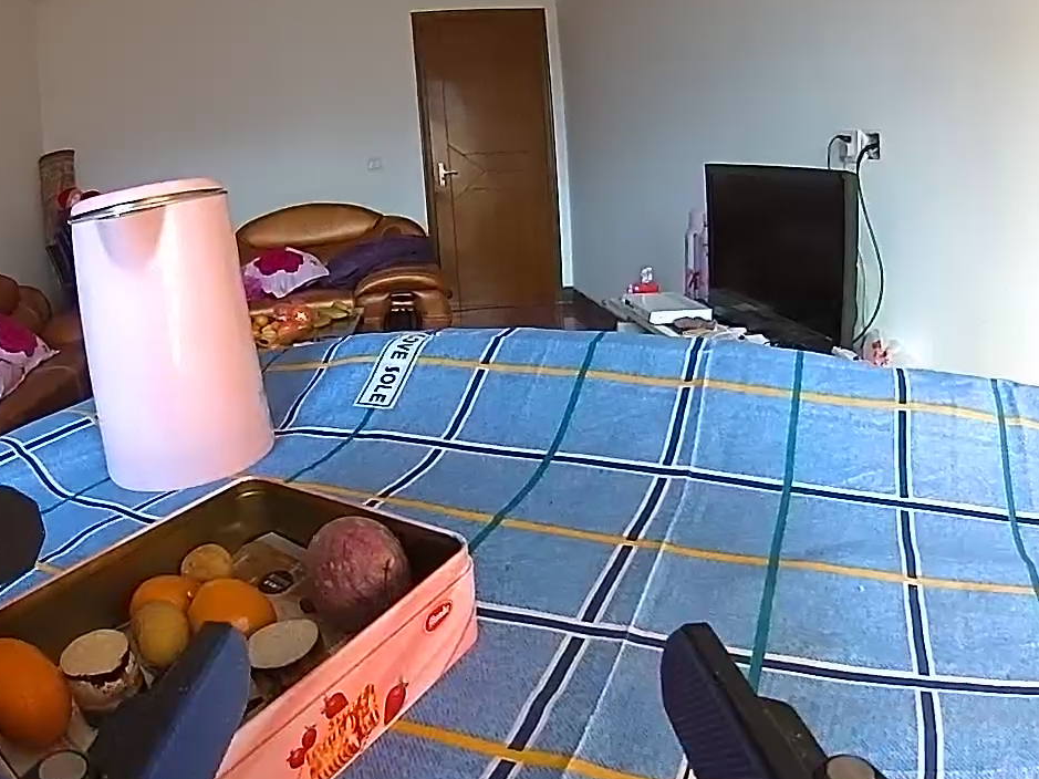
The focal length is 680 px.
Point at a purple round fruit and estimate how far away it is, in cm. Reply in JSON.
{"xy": [357, 572], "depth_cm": 27.8}
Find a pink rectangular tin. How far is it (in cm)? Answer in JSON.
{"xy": [378, 684], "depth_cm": 23.7}
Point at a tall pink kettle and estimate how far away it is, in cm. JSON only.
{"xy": [173, 336], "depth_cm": 43.7}
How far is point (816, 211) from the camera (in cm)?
145.2
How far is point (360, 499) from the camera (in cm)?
42.2
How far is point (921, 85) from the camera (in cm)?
113.7
